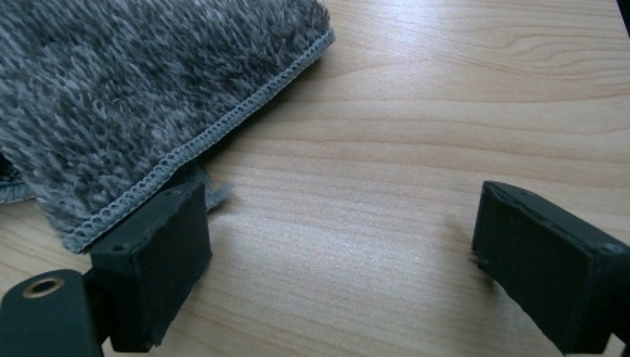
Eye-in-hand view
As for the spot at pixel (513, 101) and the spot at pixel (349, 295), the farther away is the spot at pixel (513, 101).
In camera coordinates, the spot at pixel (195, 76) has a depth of 10.6 centimetres.
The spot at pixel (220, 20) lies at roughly 10.5 centimetres from the camera.
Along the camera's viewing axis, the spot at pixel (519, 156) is 11.7 centimetres out.
